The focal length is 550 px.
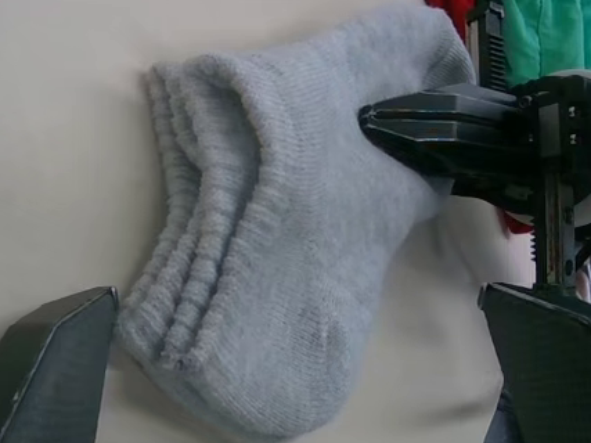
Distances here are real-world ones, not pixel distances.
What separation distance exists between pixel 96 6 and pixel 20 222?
2.12 inches

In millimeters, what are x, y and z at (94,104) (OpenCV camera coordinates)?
(-42, -25, 113)

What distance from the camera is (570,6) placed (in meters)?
0.341

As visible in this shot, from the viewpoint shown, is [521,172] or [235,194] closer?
[235,194]

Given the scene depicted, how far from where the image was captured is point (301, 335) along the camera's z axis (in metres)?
0.122

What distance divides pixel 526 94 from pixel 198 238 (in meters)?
0.159

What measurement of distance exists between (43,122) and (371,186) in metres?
0.093

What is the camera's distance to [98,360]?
82 millimetres

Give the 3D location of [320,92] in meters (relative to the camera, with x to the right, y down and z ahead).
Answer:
(0.006, -0.032, 0.141)

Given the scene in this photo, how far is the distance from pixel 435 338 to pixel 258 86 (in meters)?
0.163

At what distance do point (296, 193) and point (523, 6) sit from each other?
0.924 feet

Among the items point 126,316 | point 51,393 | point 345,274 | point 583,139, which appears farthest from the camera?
point 583,139

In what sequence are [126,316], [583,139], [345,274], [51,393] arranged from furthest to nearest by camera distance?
[583,139], [345,274], [126,316], [51,393]

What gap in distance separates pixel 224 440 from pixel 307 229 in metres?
0.053

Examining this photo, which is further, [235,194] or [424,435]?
[424,435]

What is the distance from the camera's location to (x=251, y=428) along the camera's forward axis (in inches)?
4.37

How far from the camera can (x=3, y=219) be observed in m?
0.092

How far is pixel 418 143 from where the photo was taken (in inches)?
7.17

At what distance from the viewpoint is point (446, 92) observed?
0.637ft

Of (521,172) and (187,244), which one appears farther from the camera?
(521,172)

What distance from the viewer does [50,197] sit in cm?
10.0

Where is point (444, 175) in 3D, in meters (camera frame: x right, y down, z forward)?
(0.053, -0.016, 0.204)

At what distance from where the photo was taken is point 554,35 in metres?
0.338
